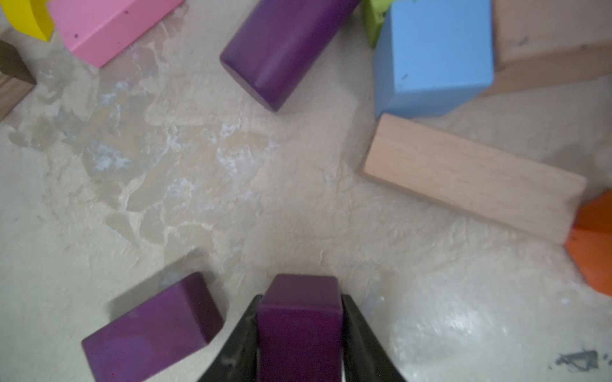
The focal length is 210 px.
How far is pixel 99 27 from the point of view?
0.104 meters

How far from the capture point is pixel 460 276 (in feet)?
0.314

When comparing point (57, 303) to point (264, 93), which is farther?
point (57, 303)

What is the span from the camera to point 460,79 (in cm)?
6.9

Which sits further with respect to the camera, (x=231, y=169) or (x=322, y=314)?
(x=231, y=169)

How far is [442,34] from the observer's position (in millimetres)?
69

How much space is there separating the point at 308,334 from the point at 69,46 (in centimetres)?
16.5

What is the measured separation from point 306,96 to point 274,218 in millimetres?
58

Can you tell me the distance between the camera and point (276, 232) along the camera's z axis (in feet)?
0.347

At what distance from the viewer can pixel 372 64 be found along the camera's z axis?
0.102 metres

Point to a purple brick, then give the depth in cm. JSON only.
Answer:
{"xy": [299, 326], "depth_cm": 7.6}

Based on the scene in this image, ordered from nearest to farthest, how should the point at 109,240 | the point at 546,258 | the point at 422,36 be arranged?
the point at 422,36 → the point at 546,258 → the point at 109,240

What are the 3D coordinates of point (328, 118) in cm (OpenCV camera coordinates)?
(1.3, -3.2, 10.4)

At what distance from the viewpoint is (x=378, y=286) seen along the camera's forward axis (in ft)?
0.327

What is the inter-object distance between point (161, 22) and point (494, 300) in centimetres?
20.8

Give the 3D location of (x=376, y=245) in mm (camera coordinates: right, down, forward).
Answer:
(35, 24, 100)

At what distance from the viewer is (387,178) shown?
8.6 cm
